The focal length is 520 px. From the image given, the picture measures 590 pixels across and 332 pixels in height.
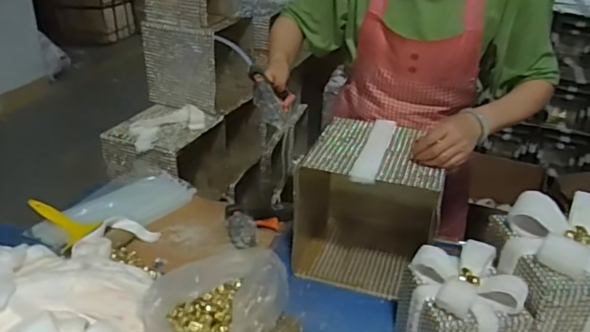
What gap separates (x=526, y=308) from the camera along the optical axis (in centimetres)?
81.4

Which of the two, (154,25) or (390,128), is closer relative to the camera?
(390,128)

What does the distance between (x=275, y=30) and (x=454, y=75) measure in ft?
1.285

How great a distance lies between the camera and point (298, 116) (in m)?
2.473

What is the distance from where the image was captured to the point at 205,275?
3.036ft

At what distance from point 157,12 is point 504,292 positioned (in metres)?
1.304

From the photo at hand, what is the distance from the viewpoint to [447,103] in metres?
1.127

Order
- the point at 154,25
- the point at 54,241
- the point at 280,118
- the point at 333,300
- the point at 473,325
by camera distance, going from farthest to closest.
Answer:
the point at 154,25, the point at 54,241, the point at 333,300, the point at 280,118, the point at 473,325

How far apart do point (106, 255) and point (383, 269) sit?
577mm

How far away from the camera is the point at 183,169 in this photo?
1.552 m

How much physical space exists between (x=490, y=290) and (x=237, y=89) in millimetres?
1141

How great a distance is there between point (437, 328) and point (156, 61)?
4.106ft

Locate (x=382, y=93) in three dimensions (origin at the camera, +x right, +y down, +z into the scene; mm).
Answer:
(194, -160, 1157)

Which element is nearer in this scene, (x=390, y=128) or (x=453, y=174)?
(x=390, y=128)

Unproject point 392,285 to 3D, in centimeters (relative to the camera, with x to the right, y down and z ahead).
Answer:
(20.2, 24.9, 108.4)

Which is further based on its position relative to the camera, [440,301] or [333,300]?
[333,300]

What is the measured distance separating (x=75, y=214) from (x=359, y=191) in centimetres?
64.7

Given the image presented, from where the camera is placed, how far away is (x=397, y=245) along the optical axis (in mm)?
1194

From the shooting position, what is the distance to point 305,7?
3.881ft

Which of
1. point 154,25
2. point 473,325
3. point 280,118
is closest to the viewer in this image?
point 473,325

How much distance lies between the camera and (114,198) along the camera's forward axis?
1.202 metres

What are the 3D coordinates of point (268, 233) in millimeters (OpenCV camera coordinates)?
(-61, 156, 1208)

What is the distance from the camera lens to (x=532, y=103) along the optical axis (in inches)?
42.78
